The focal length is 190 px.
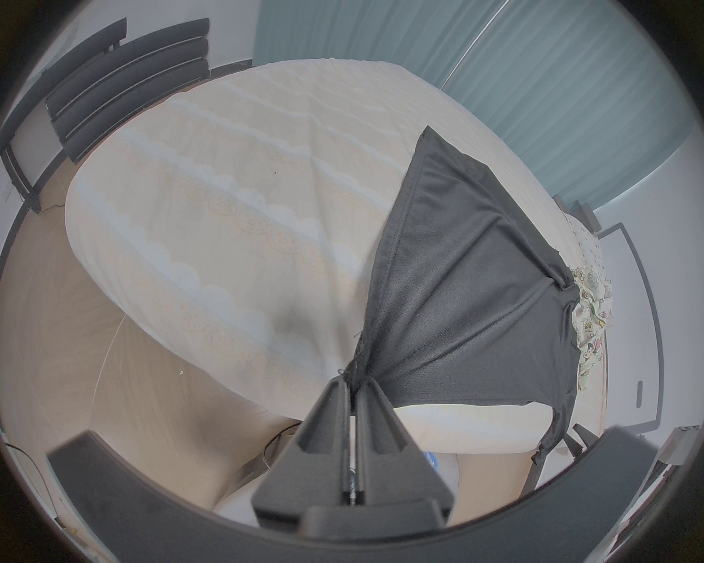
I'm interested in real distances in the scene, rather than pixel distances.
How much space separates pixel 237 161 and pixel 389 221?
154 millimetres

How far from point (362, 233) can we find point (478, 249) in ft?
0.475

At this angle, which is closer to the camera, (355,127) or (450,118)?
(355,127)

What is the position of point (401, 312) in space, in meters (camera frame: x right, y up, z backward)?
(0.038, -0.024, -0.139)

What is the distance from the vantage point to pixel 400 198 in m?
0.187

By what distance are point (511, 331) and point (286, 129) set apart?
14.01 inches

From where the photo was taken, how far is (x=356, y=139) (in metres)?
0.212

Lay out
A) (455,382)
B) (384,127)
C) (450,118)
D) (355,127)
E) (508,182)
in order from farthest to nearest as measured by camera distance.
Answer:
(450,118) > (508,182) > (384,127) > (355,127) > (455,382)

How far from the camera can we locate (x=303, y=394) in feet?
0.375

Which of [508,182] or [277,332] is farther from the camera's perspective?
[508,182]

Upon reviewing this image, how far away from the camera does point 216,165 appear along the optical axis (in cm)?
13.3

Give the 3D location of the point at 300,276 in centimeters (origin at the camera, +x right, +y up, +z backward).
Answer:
(-3.4, 0.3, -12.8)

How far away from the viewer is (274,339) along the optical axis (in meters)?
0.112

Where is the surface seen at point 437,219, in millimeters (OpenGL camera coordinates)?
(94, 67, -191)

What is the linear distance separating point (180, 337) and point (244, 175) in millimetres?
138

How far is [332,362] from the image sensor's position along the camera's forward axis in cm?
11.9

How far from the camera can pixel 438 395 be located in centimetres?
13.2

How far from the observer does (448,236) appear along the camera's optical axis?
185 mm

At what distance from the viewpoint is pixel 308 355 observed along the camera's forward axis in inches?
4.56

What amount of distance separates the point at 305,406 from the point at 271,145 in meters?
0.237

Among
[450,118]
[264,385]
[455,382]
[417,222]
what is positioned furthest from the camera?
[450,118]

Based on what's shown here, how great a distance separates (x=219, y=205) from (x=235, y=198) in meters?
0.014

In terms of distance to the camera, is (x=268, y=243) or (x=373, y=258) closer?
(x=268, y=243)
